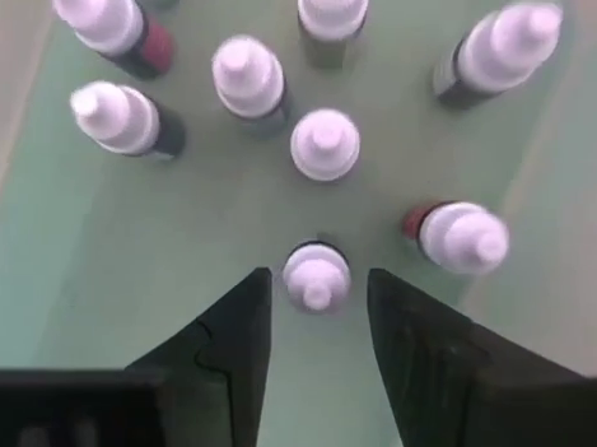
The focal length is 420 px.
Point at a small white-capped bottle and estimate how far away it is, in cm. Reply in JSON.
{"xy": [247, 69], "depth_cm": 9.8}
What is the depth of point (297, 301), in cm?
10.7
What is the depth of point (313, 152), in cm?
10.2
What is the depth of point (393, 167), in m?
0.137
